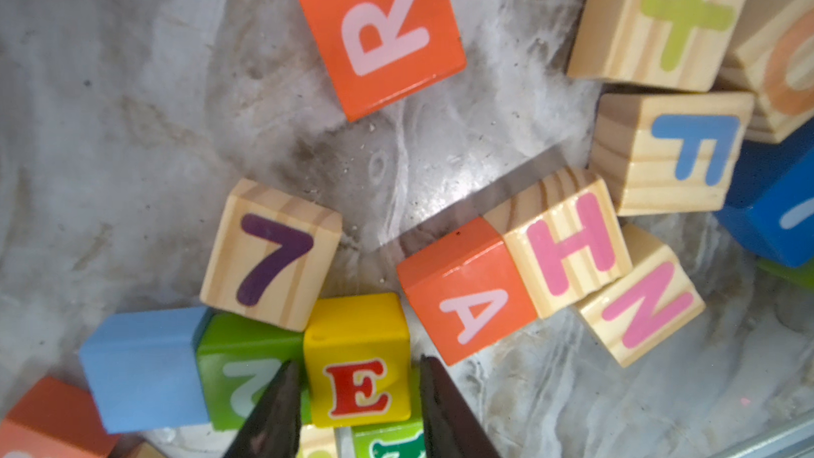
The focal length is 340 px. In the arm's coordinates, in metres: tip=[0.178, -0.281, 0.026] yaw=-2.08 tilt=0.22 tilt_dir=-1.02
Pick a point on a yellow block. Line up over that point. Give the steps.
Yellow block: at (356, 332)
Going straight down, the gripper lands at: (364, 375)
Gap right in the image ≈ -0.002 m
Gap up in the image ≈ 0.014 m
Image right, in the arm's axes = (cos(yaw), sin(yaw)) = (cos(-2.08), sin(-2.08)) = (-0.487, -0.873)
Image up, in the arm's axes = (-sin(yaw), cos(yaw)) = (0.873, -0.487)
Move = gap right × image right + gap up × image up = -0.002 × (-0.487, -0.873) + 0.014 × (0.873, -0.487) = (0.013, -0.005) m
Goal = tip + move = (0.178, -0.281) + (0.013, -0.005) = (0.191, -0.286) m
Distance to move = √(0.013² + (-0.005)²) = 0.014 m
Lined up before moving (within 0.02 m)? 0.014 < 0.02, so yes
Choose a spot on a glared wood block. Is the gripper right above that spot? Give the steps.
Glared wood block: at (276, 238)
Going straight down, the gripper lands at: (364, 375)
Gap right in the image ≈ -0.021 m
Gap up in the image ≈ 0.039 m
Image right, in the arm's axes = (cos(yaw), sin(yaw)) = (cos(-2.08), sin(-2.08)) = (-0.487, -0.873)
Image up, in the arm's axes = (-sin(yaw), cos(yaw)) = (0.873, -0.487)
Move = gap right × image right + gap up × image up = -0.021 × (-0.487, -0.873) + 0.039 × (0.873, -0.487) = (0.044, -0.001) m
Goal = tip + move = (0.178, -0.281) + (0.044, -0.001) = (0.222, -0.282) m
Distance to move = √(0.044² + (-0.001)²) = 0.044 m
Lined up (within 0.02 m)? 0.044 ≥ 0.02, so no
